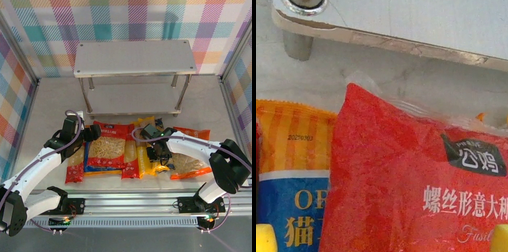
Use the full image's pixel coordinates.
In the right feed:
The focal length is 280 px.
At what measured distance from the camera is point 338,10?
0.20 meters

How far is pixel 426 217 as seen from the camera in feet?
0.47

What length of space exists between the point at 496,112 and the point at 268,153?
0.23 m

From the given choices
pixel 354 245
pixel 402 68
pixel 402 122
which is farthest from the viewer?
pixel 402 68

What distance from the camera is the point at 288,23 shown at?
191 mm

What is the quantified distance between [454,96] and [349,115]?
6.55 inches

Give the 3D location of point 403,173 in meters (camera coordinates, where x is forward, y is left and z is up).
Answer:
(0.147, -0.011, -0.025)

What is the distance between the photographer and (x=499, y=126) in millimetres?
301

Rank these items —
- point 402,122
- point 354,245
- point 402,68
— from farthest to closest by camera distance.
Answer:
point 402,68
point 402,122
point 354,245

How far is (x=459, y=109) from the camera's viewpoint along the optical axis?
291 millimetres

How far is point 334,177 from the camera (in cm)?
15.5

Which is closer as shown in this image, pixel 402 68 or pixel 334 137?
pixel 334 137

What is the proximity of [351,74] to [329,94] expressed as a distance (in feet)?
0.10

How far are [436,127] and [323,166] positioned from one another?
0.244 feet

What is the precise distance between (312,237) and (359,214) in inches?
1.70

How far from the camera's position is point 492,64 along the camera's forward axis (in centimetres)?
24.6

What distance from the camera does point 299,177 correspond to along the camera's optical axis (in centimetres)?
17.5

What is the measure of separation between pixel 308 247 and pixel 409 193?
2.73 inches

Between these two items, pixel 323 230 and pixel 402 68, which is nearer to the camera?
pixel 323 230

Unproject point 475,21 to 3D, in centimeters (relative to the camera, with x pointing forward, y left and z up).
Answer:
(24.4, -8.0, 9.0)

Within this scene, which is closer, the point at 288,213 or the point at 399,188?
the point at 399,188

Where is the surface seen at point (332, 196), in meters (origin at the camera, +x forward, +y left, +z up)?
(0.153, 0.027, -0.038)

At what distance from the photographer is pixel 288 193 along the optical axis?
0.17 m
